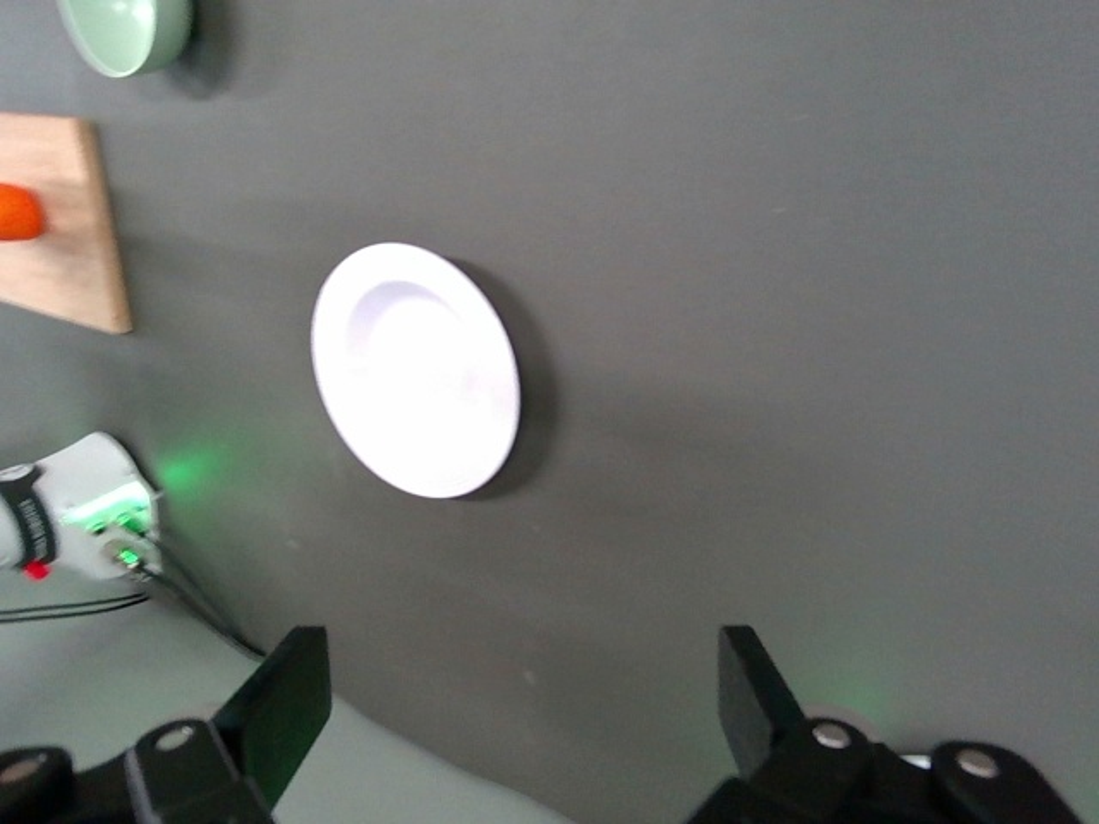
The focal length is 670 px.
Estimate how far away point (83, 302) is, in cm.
81.8
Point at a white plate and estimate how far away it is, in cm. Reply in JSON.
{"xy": [414, 359], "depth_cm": 58.6}
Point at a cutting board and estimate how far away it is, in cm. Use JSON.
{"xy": [62, 273], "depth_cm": 82.1}
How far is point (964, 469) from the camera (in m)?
0.406
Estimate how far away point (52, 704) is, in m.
0.828
